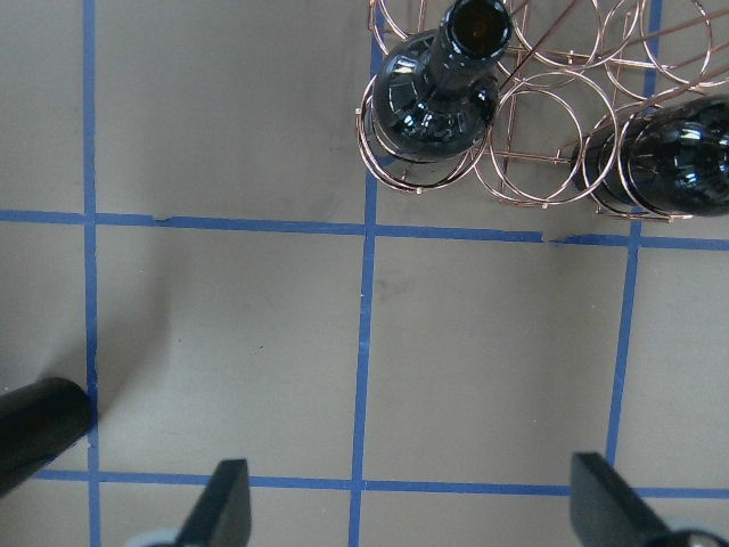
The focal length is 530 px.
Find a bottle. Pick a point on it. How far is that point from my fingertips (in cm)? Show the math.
Where the fingertips would meet: at (405, 464), depth ≈ 16.0 cm
Bottle: at (436, 90), depth ≈ 26.0 cm
Forward = object depth - fingertip depth = 26.0 - 16.0 = 10.0 cm
Right of the fingertips ≈ 2.2 cm
Down from the fingertips ≈ -14.7 cm
Total distance = √(forward² + right² + down²) = √(10.0² + 2.2² + (-14.7)²) = 17.9 cm
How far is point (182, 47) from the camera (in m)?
0.45
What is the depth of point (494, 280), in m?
0.48
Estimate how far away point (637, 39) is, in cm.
45.4
